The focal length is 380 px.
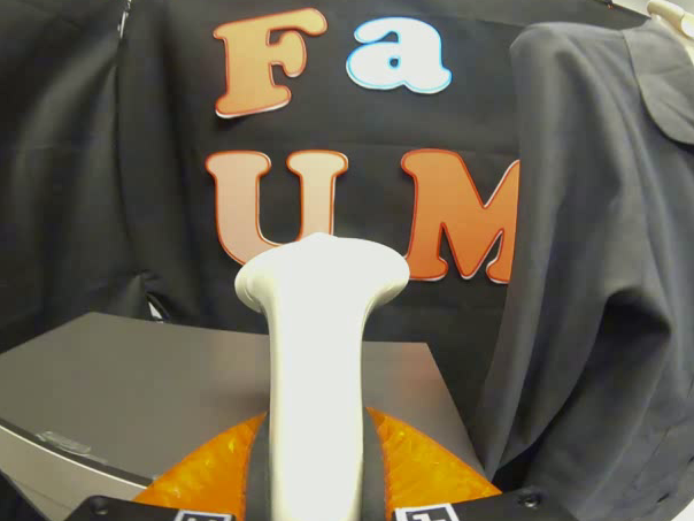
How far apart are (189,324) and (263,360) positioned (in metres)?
0.672

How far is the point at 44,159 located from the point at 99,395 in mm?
696

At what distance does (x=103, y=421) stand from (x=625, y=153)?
457 millimetres

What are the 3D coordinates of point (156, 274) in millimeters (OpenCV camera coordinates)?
(-514, 42, 930)

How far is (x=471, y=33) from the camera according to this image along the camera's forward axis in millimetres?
771

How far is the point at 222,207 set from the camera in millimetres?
876

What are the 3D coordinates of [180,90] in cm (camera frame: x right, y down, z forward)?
(-42.7, -51.9, 82.8)

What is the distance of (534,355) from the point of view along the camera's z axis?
240 mm

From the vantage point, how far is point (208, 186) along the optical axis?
882mm

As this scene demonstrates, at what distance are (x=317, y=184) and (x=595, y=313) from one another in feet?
2.405

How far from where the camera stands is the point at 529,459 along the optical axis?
9.09 inches

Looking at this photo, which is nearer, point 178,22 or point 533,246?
point 533,246

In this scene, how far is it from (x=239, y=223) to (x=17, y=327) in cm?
61.0

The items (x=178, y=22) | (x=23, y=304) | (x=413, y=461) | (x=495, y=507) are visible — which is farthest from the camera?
(x=178, y=22)

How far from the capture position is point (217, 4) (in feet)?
2.547

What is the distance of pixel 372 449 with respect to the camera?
10.8cm

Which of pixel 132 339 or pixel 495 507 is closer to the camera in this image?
pixel 495 507

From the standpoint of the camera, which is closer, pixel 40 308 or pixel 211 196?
pixel 40 308

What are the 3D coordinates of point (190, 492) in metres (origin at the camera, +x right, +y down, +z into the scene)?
(-0.041, 0.073, 0.078)

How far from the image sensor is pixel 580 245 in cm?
21.4

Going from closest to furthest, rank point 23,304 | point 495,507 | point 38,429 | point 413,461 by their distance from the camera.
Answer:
1. point 495,507
2. point 413,461
3. point 38,429
4. point 23,304

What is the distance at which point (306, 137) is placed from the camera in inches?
32.95

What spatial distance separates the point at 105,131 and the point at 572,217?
1.024 m
